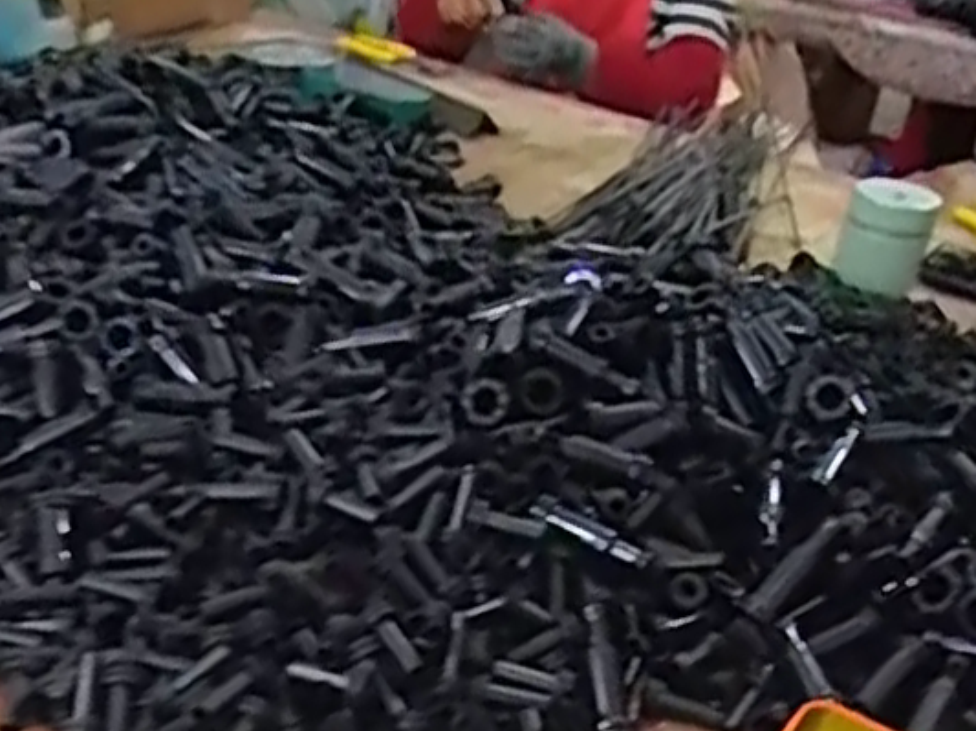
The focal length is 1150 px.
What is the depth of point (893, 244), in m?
0.848
